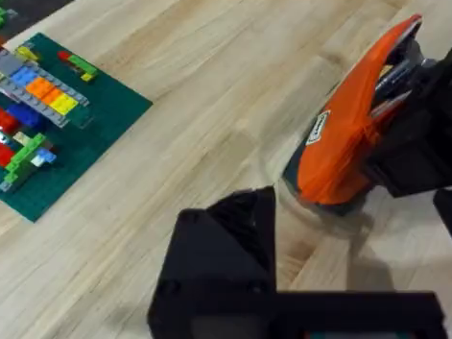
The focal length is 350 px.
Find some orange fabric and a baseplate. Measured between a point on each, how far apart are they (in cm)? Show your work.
Orange fabric: at (331, 179), depth: about 30.0 cm
Baseplate: at (118, 105), depth: about 37.2 cm
Offset in the image plane: about 22.9 cm
Depth offset = 37.2 - 30.0 = 7.2 cm
Straight-line distance = sqrt(offset in the image plane^2 + depth offset^2) = sqrt(22.9^2 + 7.2^2) = 24.0 cm
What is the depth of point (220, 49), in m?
0.424
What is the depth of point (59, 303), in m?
0.290
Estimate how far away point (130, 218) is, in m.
0.326
